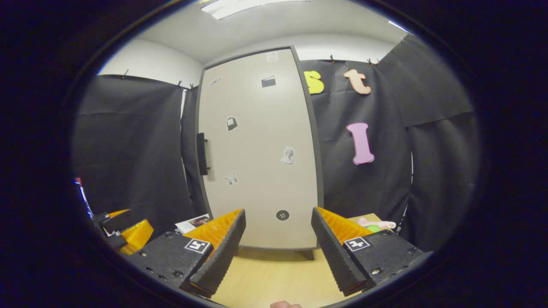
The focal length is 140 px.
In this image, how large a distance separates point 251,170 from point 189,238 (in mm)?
317

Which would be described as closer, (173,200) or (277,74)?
(277,74)

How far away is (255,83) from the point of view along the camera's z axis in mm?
374

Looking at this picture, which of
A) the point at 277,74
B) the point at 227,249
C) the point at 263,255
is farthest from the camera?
the point at 263,255

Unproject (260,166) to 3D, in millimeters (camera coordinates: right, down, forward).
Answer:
(-39, 28, 378)

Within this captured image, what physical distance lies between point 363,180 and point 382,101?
2.212ft

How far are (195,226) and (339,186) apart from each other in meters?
0.92

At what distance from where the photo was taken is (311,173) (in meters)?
0.35

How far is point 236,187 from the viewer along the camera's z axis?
39.6cm

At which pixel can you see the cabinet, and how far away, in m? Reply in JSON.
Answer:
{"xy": [257, 145], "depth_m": 0.377}

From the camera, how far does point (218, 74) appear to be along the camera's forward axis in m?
0.40

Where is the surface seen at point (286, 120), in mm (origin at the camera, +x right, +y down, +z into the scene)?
(31, -111, 358)

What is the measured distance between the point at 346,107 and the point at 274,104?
2.259 feet

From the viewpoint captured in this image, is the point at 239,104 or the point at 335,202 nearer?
the point at 239,104

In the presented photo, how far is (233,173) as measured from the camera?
396 mm

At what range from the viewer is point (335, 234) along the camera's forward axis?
0.294 ft

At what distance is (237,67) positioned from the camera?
38.7 centimetres

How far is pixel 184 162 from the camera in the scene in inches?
42.74
